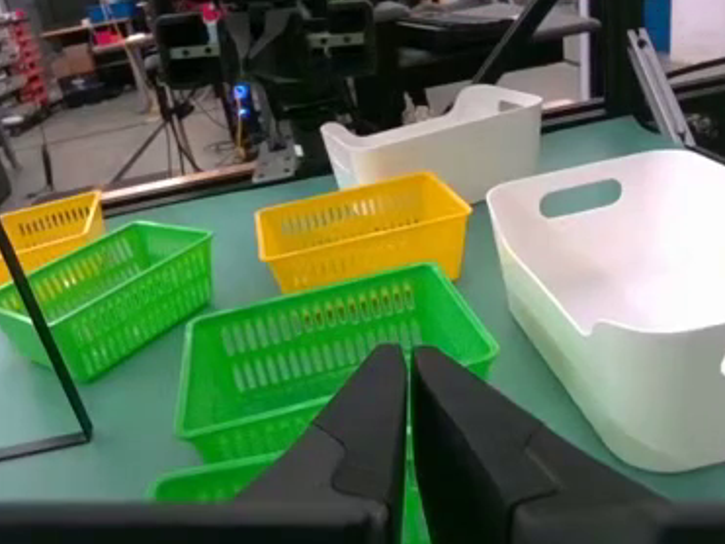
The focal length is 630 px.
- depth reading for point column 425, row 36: 110 centimeters
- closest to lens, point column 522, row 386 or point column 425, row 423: point column 425, row 423
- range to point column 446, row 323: 36 centimeters
